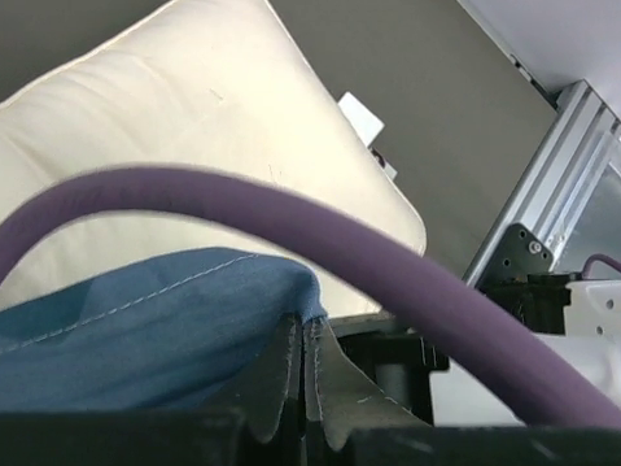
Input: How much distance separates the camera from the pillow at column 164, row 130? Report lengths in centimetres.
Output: 35.0
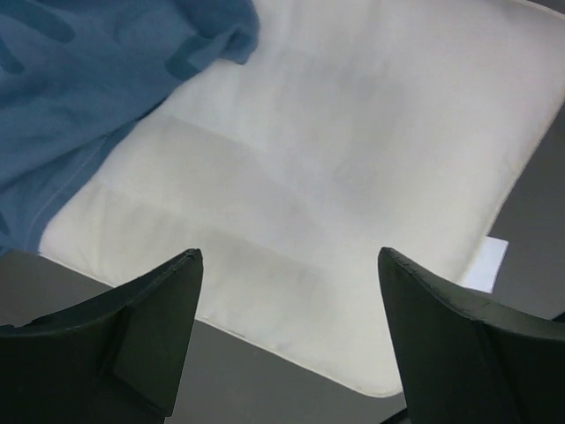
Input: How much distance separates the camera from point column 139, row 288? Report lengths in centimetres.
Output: 9.8
